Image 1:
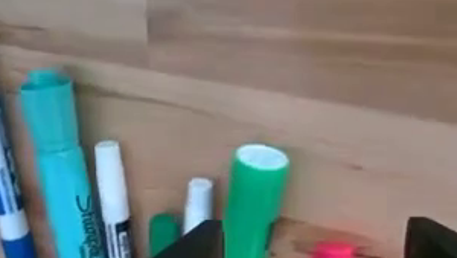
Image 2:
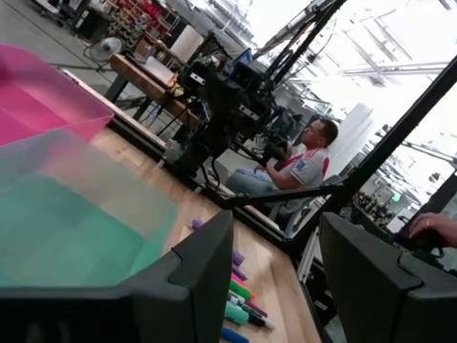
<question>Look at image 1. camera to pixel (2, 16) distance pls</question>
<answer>0.189 m.</answer>
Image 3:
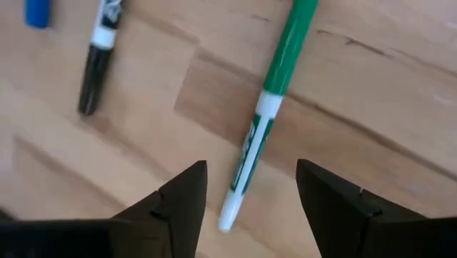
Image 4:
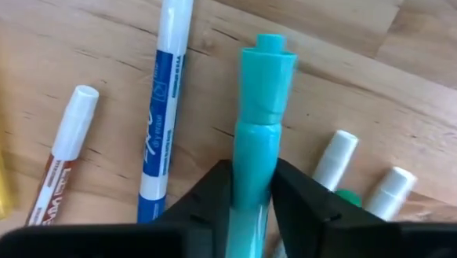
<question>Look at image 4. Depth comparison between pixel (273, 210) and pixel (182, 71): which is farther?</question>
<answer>Pixel (273, 210).</answer>
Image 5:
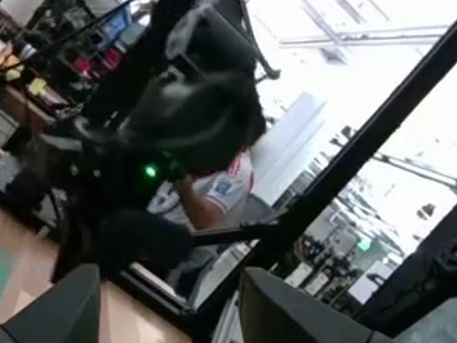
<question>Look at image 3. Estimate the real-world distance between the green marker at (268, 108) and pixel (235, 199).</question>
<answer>0.059 m.</answer>
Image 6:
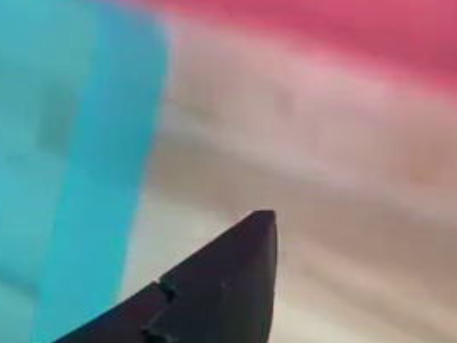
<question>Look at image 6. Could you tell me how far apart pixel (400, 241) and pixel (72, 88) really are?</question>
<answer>0.187 m.</answer>
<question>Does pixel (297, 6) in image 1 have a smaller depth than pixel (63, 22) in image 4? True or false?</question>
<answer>False.</answer>
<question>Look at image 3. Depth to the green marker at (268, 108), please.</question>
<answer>0.114 m.</answer>
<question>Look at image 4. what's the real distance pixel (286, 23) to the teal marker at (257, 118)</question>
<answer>0.029 m.</answer>
